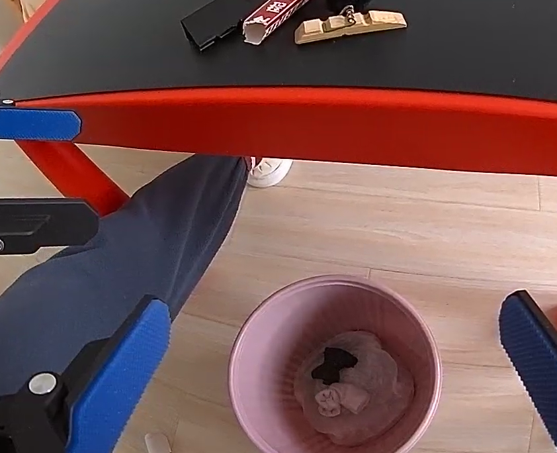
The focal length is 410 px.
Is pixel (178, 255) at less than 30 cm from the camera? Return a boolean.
False
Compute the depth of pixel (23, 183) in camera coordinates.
Approximately 100.0 cm
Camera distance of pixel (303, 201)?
Approximately 72.5 cm
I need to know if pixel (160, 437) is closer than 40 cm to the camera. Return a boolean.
False
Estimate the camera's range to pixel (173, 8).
Approximately 26.4 cm
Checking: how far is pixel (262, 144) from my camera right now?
Approximately 21.7 cm
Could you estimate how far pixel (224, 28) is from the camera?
Approximately 22.0 cm
